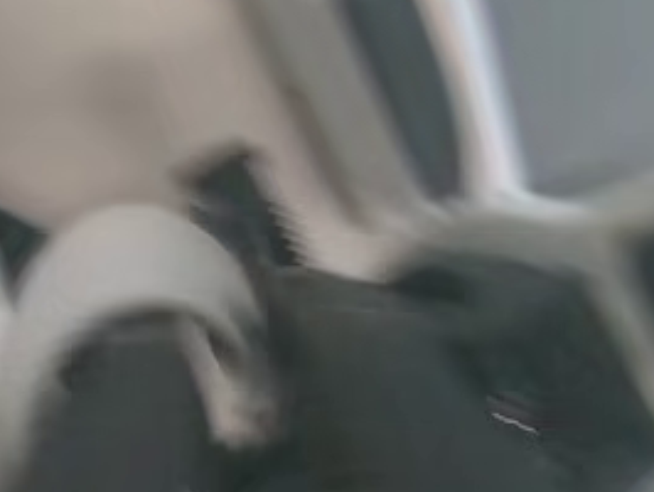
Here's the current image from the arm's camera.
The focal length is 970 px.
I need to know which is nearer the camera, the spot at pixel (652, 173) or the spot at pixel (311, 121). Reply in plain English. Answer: That would be the spot at pixel (652, 173).
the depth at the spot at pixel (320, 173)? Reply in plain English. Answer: It's about 284 mm away.
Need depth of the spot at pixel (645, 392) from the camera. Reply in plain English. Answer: I'd say 146 mm.
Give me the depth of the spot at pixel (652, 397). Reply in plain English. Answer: About 146 mm from the camera.
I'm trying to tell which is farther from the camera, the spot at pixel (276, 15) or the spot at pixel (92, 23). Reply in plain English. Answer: The spot at pixel (276, 15) is the farther one.
